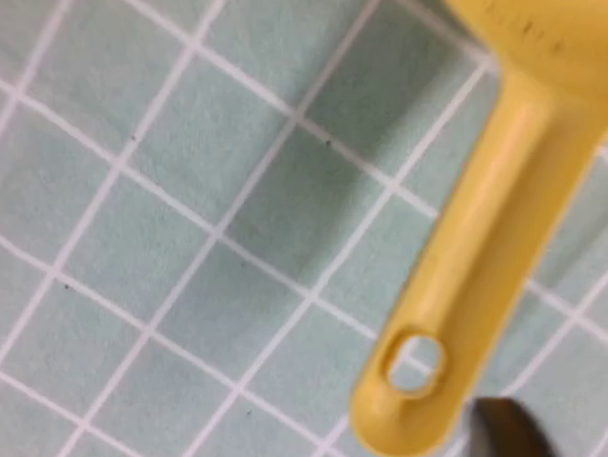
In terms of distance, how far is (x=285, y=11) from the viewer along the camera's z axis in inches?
11.19

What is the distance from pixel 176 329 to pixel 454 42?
15.9 centimetres

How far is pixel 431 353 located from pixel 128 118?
0.522 ft

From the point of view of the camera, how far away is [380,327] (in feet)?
1.079

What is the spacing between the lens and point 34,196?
12.30 inches

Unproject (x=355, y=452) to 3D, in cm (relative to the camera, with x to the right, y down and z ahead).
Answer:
(2.3, 10.1, 35.1)

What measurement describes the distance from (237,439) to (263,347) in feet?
0.155

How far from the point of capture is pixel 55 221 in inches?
12.40

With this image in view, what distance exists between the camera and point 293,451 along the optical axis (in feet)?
1.138

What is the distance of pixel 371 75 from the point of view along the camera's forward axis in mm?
291

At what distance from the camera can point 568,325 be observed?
331 mm

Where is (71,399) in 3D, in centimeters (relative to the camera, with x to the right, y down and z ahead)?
(-10.2, 7.5, 34.1)

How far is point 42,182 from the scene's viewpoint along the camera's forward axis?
310 millimetres

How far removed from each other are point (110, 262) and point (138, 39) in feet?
0.296

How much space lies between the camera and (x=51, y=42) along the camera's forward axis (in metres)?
0.293

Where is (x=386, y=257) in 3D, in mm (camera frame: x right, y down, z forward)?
(34, 12, 319)

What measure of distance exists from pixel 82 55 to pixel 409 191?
0.134 metres
